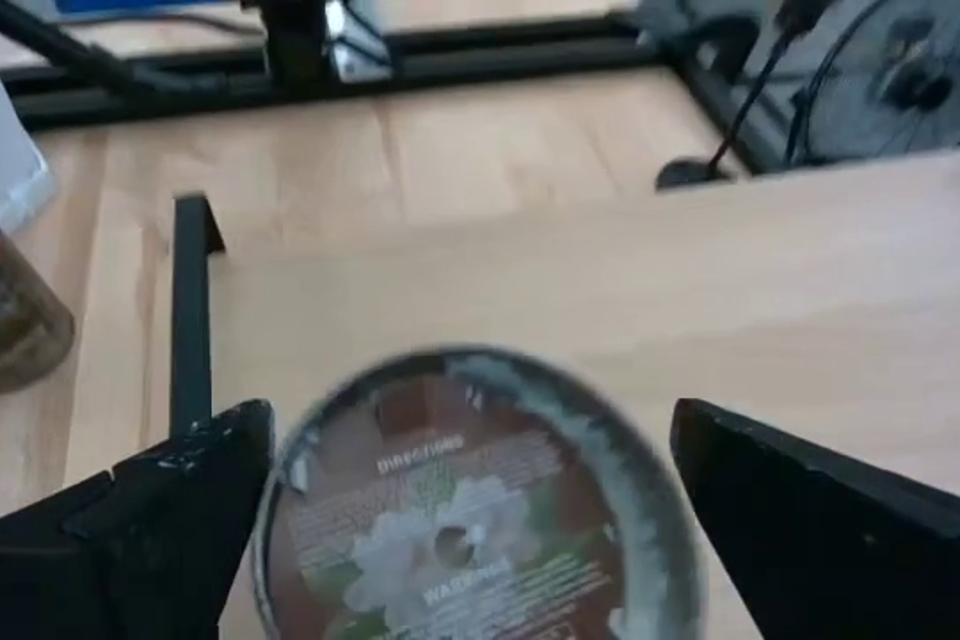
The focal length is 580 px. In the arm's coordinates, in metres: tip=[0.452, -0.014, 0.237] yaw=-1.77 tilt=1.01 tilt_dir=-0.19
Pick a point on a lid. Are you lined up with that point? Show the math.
Lid: at (464, 516)
Spot straight below the gripper: (464, 455)
Gap right in the image ≈ -0.001 m
Gap up in the image ≈ -0.012 m
Image right, in the arm's axes = (cos(yaw), sin(yaw)) = (cos(-1.77), sin(-1.77)) = (-0.198, -0.980)
Image up, in the arm's axes = (-sin(yaw), cos(yaw)) = (0.980, -0.198)
Move = gap right × image right + gap up × image up = -0.001 × (-0.198, -0.980) + (-0.012) × (0.980, -0.198) = (-0.012, 0.003) m
Target = tip + move = (0.452, -0.014) + (-0.012, 0.003) = (0.440, -0.011) m
Length of the move = √((-0.012)² + 0.003²) = 0.012 m
Lined up (within 0.02 m)? 0.012 < 0.02, so yes
